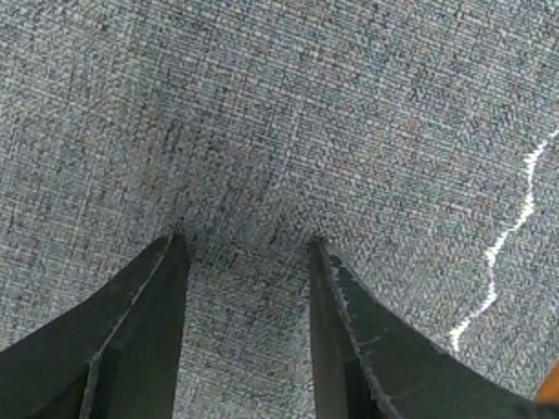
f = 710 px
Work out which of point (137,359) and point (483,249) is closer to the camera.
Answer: point (137,359)
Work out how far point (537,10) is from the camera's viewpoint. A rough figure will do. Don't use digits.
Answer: one hundred thirty-seven millimetres
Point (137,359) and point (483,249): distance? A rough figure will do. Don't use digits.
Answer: ninety millimetres
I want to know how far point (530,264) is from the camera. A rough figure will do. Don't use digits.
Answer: one hundred sixty-two millimetres
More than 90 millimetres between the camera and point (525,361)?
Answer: yes
